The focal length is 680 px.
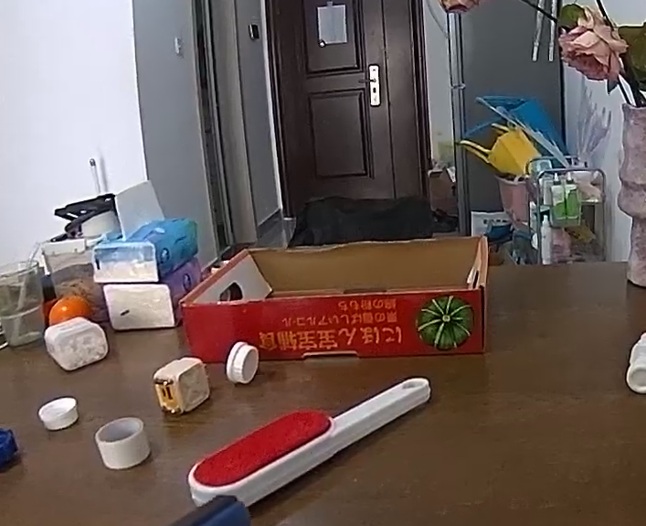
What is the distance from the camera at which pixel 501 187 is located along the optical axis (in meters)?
3.147

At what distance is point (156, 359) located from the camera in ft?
2.576

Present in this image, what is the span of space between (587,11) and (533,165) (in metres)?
2.076

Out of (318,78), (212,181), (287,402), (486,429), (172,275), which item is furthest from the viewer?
(318,78)

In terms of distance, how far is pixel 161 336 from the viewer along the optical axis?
2.835ft

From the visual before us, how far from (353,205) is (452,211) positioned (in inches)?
92.82

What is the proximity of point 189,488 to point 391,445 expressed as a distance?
0.545ft

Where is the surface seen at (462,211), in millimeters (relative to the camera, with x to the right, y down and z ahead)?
(721, -271, 3501)

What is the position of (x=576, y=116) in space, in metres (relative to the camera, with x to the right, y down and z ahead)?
(1.090, -0.669, 2.824)

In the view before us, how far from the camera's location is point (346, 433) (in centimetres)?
52.5

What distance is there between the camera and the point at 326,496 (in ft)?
1.555

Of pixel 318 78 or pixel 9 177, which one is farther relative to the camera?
pixel 318 78

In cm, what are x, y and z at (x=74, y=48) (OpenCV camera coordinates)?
(-123.7, -103.7, 304.3)

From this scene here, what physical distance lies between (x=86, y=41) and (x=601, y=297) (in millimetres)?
2917

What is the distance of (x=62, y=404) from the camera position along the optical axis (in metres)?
0.657

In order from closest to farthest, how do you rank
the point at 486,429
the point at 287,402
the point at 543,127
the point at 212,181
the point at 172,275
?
the point at 486,429
the point at 287,402
the point at 172,275
the point at 543,127
the point at 212,181

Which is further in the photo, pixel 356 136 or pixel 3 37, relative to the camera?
pixel 356 136

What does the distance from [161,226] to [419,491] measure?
580mm

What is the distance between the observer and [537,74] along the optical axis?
3.179 metres

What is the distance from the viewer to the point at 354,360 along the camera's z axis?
2.307ft

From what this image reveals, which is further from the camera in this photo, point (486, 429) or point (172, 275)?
point (172, 275)

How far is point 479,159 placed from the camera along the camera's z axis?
3.270 m

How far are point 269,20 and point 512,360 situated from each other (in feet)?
15.846
